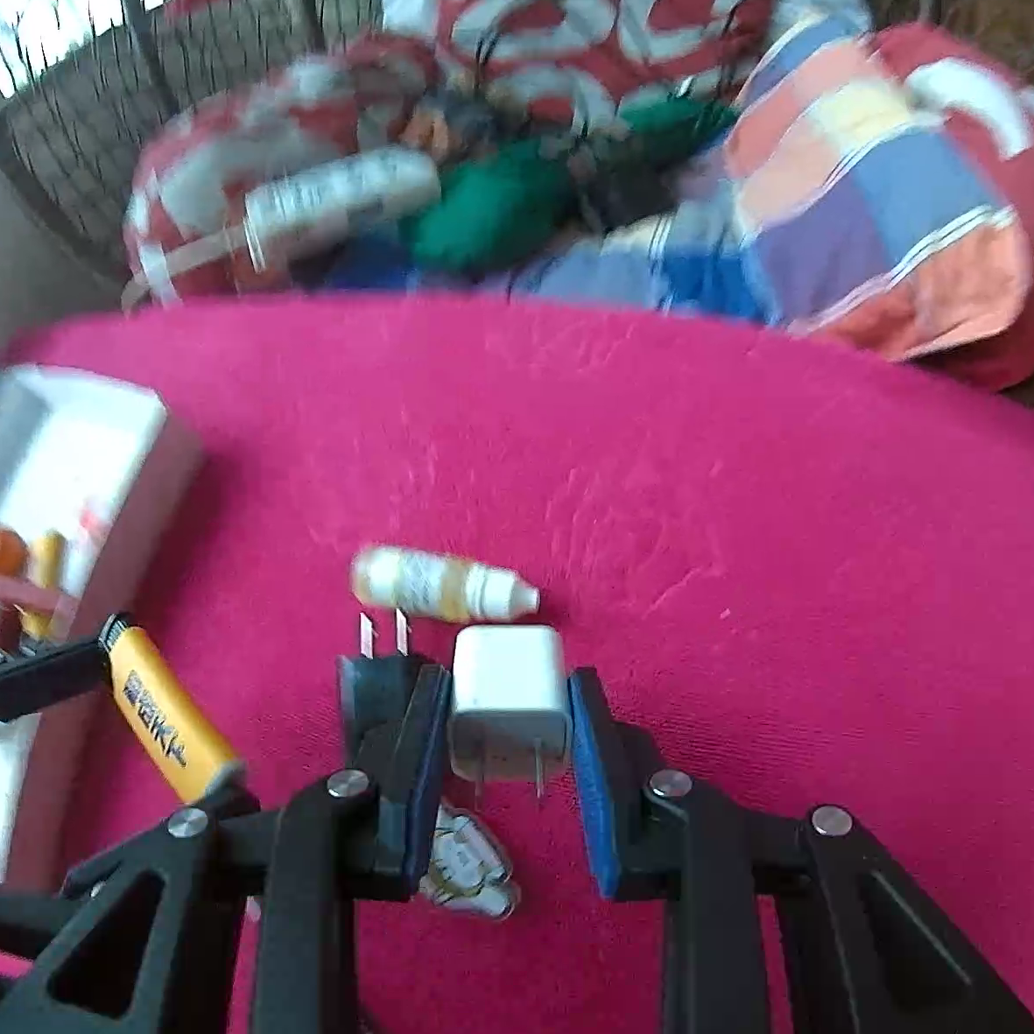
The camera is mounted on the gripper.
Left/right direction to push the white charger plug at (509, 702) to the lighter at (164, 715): left.
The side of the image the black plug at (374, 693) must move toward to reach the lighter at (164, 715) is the left.
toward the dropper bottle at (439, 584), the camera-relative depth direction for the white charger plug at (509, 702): farther
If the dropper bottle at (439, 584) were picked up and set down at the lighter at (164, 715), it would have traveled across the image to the left.
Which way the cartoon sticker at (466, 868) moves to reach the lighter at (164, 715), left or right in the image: left.
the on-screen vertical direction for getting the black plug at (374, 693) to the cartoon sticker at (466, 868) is down
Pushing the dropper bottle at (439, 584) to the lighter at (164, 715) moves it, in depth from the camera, closer
